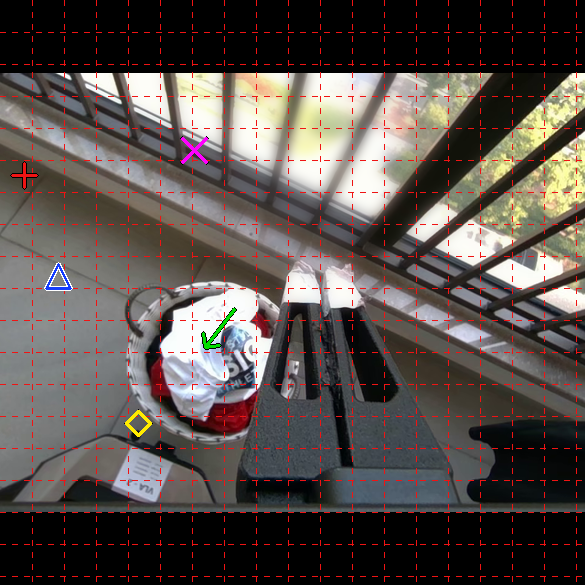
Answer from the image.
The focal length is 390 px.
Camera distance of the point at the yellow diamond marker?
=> 102.1 cm
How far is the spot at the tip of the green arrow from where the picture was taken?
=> 69.4 cm
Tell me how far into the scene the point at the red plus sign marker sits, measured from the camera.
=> 103.6 cm
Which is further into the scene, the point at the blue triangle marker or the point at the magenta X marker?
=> The point at the blue triangle marker
